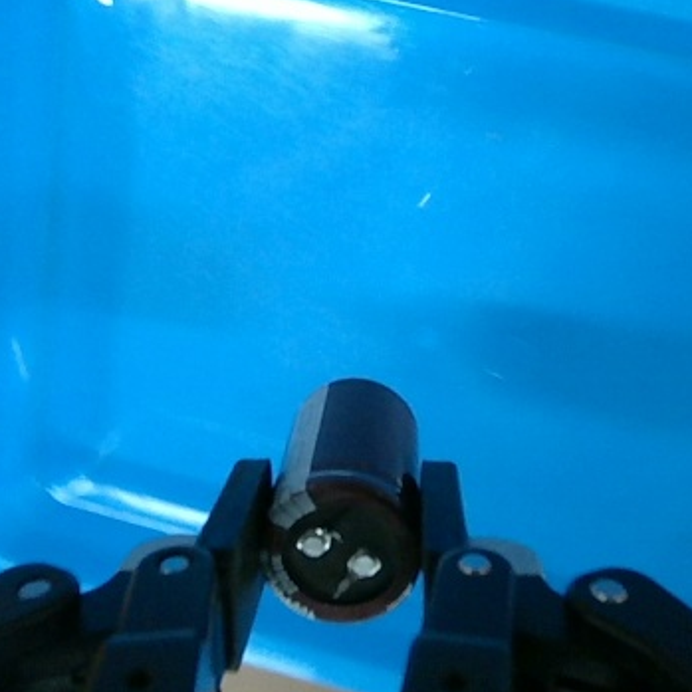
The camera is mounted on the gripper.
> 1 cm: is the small black capacitor wider than that? (Y/N)
Y.
> What depth would a depth sensor at the camera report for the small black capacitor, in cm? A rough figure will do. Number only.
13
> Measure longest side of the small black capacitor. [cm] A rough figure will do. Number only.
5
> What distance is there between the small black capacitor at column 344, row 502 and the empty blue tray at column 504, row 215, in cm? A rough figure will do. Number only.
14
